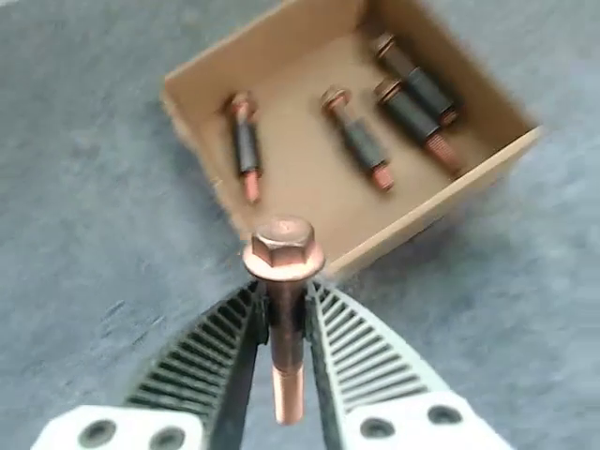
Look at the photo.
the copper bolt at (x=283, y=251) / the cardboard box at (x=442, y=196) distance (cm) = 13
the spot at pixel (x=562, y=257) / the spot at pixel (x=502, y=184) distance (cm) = 5
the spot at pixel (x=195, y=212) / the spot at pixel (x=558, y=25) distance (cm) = 27
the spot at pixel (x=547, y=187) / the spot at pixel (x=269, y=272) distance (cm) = 22
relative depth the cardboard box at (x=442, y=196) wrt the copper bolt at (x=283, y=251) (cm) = 11
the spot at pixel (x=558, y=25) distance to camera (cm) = 28
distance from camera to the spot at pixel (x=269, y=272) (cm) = 11
